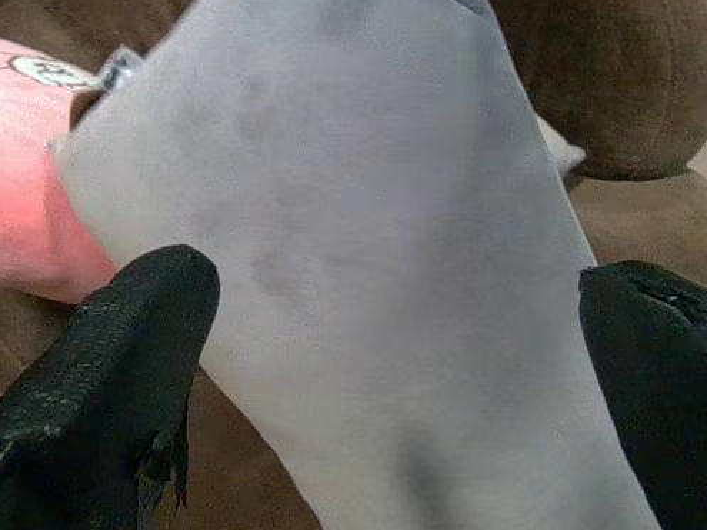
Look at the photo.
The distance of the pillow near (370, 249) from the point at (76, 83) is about 0.356 m.
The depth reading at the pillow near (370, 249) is 0.248 m.
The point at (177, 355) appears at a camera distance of 0.084 m.
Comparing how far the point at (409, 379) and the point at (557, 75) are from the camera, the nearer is the point at (409, 379).
